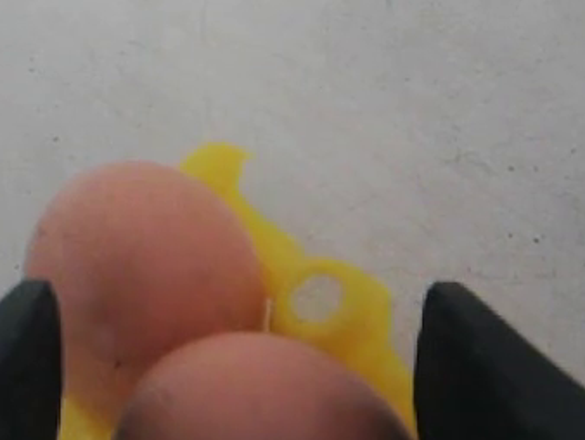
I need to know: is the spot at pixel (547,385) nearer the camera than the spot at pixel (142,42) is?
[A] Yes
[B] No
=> A
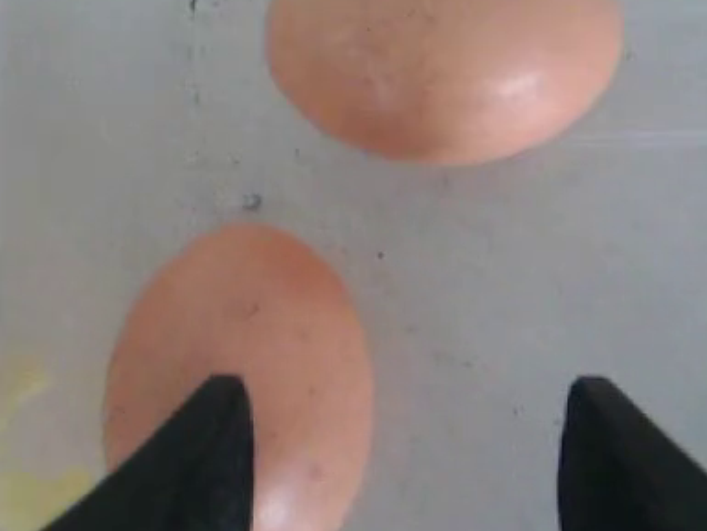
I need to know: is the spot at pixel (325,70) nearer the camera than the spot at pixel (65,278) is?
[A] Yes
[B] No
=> A
